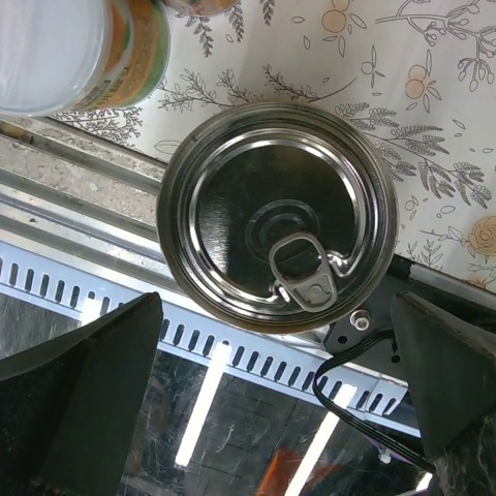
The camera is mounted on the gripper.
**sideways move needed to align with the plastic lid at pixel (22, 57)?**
0.096 m left

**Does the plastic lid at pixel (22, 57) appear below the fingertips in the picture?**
no

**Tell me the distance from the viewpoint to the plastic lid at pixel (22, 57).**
0.149 m

